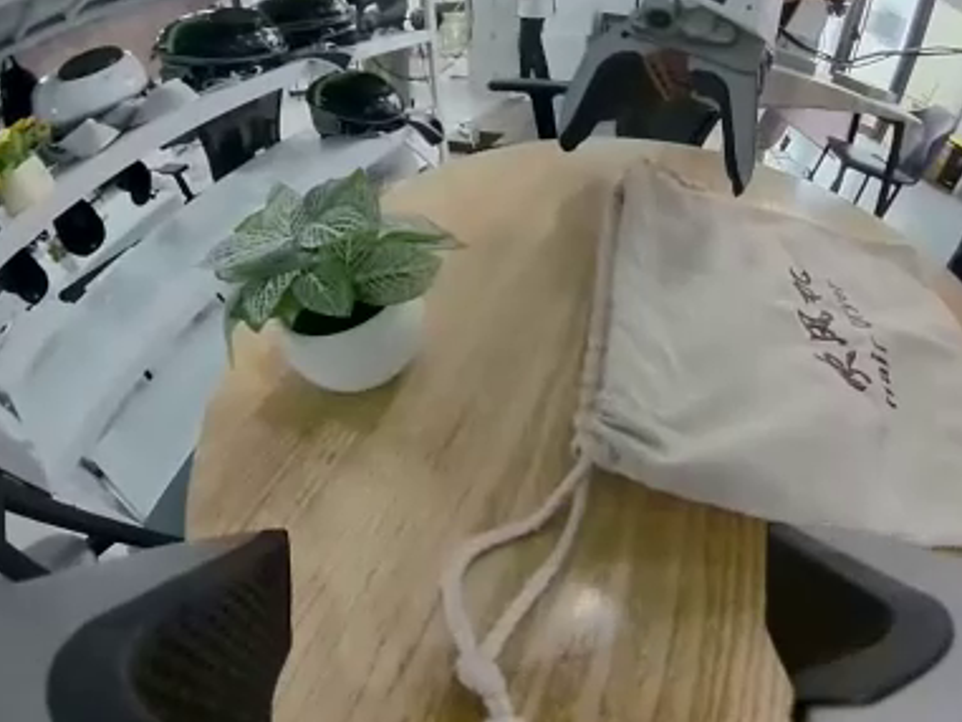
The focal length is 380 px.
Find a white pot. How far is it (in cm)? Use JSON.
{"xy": [367, 357], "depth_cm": 13.9}
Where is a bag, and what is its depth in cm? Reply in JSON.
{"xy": [776, 364], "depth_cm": 16.8}
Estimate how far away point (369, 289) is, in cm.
12.5
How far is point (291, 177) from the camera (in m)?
1.20
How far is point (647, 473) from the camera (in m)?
0.12
